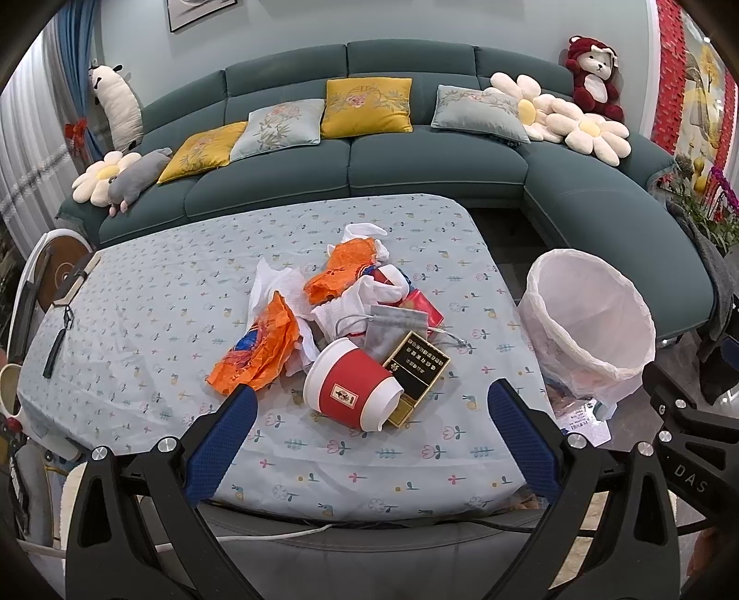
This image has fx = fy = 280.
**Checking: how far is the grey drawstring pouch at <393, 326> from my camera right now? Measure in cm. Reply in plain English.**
It's 31.3 cm away.

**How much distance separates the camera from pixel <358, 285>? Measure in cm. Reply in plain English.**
I'd say 31.3 cm.

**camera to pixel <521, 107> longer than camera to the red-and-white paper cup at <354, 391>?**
yes

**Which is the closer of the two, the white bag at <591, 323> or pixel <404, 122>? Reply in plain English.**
Going with the white bag at <591, 323>.

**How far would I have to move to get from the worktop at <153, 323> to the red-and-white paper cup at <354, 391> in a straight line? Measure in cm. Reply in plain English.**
Straight line: 40.0 cm.

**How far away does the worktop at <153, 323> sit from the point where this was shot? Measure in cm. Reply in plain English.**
39.7 cm.

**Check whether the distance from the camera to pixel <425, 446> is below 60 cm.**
yes

